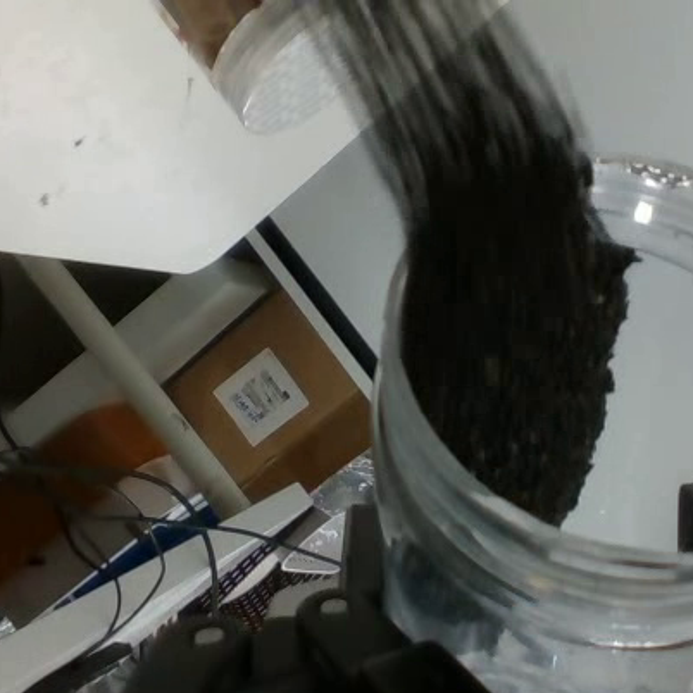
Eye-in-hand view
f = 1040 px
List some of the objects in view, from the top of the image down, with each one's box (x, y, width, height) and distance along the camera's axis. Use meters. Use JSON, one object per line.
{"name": "clear plastic container", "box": [157, 0, 181, 134], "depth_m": 0.338}
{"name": "brown cardboard box", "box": [167, 291, 204, 209], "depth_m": 1.398}

